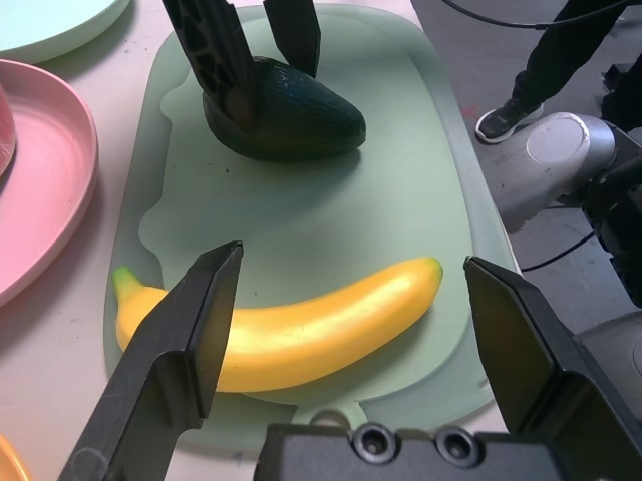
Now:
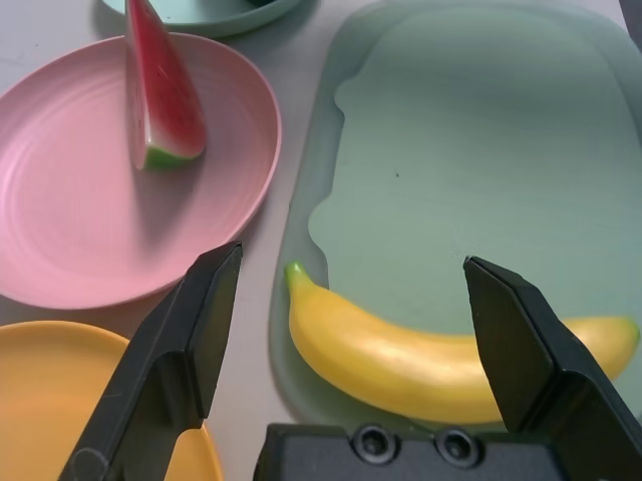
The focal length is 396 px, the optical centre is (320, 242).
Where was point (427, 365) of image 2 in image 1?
[251, 336]
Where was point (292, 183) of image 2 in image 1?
[121, 195]
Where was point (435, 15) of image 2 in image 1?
[253, 24]
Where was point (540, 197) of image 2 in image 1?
[360, 170]
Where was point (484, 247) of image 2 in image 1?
[314, 222]
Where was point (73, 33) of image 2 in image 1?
out of view
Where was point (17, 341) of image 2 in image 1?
out of view
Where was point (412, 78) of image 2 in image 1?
hidden
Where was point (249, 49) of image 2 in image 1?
[67, 71]
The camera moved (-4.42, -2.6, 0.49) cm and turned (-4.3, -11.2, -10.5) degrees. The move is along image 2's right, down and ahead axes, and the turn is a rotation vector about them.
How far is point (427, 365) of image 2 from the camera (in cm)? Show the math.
In image 1: (251, 336)
Lens distortion: small
Corrected for the turn = (251, 336) rotated by (4.3, 11.2, 10.5) degrees = (316, 297)
Shift in x = 316 - 427 = -111 px
Pixels from centre = 316 - 320 = -4 px
Depth = (focal length * move right - pixels from centre * move ahead) / shift = (396 * (-4.42) - (-4) * 0.49) / (-111) = (-1750.32 - (-1.96)) / (-111) = -1748.36 / (-111) = 15.8 cm
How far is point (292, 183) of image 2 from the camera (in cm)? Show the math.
In image 1: (121, 195)
Lens distortion: small
Corrected for the turn = (121, 195) rotated by (4.3, 11.2, 10.5) degrees = (221, 142)
Shift in x = 221 - 292 = -71 px
Pixels from centre = 221 - 320 = -99 px
Depth = (focal length * move right - pixels from centre * move ahead) / shift = (396 * (-4.42) - (-99) * 0.49) / (-71) = (-1750.32 - (-48.51)) / (-71) = -1701.81 / (-71) = 24.0 cm
